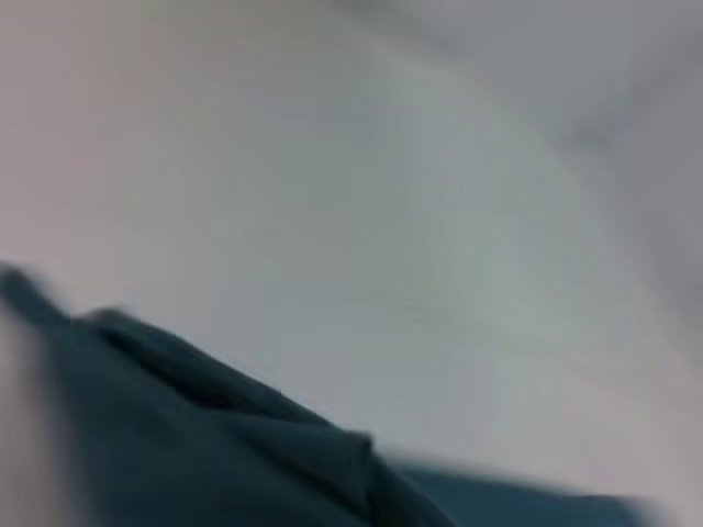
Q1. Find the depth of pixel x=18, y=134. (in cm)
A1. 36.7 centimetres.

Q2. Find the depth of pixel x=203, y=322. (in cm)
A2. 35.5 centimetres.

Q3. Find the depth of pixel x=90, y=295. (in cm)
A3. 32.4 centimetres.

Q4. Find the depth of pixel x=232, y=334. (in cm)
A4. 36.2 centimetres.

